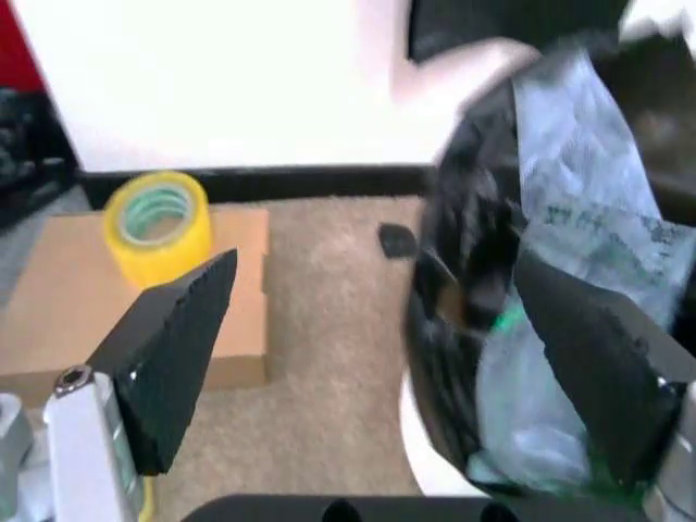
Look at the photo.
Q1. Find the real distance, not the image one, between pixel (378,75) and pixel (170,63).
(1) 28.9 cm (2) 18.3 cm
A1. (1) 28.9 cm

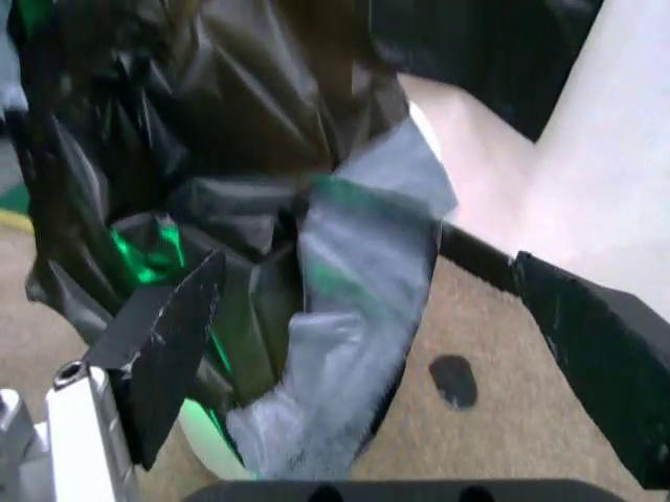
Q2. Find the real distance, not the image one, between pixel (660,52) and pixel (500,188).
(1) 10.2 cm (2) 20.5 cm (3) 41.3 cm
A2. (2) 20.5 cm

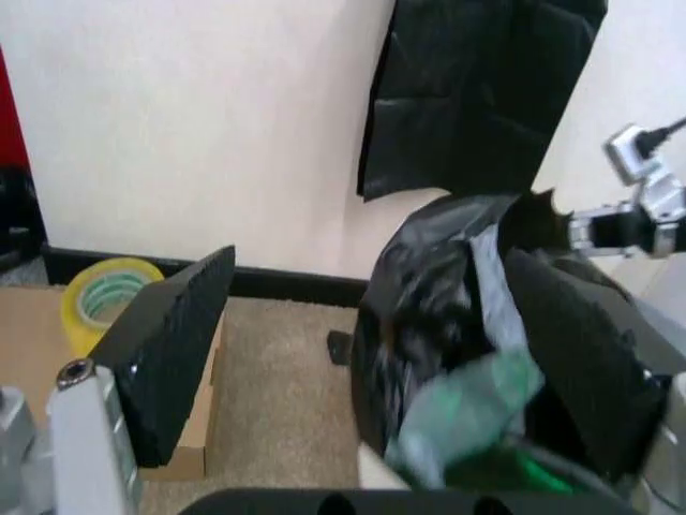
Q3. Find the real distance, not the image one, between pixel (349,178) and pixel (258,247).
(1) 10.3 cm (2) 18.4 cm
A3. (2) 18.4 cm

